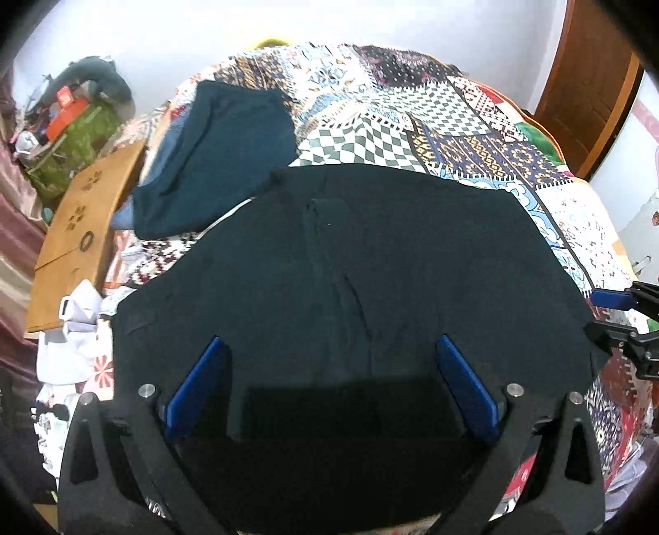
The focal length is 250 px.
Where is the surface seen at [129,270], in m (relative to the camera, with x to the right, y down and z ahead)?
(-0.287, 0.007, 0.281)

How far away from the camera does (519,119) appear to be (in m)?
0.355

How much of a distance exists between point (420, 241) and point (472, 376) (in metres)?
0.109

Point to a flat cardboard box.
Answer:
(82, 230)

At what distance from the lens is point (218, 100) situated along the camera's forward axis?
35.7 centimetres

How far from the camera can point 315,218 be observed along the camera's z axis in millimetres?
173

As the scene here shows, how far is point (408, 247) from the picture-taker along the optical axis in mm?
161

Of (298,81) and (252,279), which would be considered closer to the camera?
(252,279)

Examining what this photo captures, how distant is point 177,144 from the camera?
12.99 inches

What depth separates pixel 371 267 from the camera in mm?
152

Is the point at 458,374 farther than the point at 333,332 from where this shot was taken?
No

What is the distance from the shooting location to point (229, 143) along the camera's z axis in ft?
1.126

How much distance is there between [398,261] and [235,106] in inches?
16.45

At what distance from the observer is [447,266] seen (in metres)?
0.153

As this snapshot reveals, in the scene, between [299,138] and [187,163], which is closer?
[187,163]

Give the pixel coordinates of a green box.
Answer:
(78, 152)

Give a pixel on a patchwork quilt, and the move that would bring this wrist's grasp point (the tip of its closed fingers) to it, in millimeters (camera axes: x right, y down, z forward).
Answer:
(453, 136), offset (215, -258, 231)

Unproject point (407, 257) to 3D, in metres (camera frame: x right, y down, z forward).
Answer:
(0.050, -0.005, 0.157)

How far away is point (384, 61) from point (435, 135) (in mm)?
337

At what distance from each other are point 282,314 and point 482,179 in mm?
307
